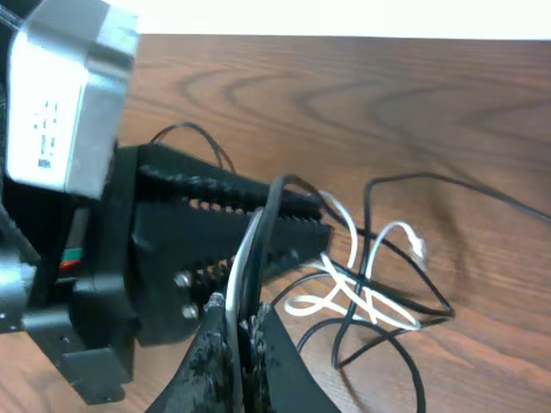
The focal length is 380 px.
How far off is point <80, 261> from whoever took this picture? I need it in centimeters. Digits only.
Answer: 11.3
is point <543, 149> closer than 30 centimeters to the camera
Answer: no
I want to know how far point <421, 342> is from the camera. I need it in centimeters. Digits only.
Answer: 37.5
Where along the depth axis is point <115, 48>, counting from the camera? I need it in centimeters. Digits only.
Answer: 8.3
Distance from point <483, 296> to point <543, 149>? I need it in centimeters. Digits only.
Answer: 15.9
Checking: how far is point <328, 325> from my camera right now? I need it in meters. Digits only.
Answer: 0.403
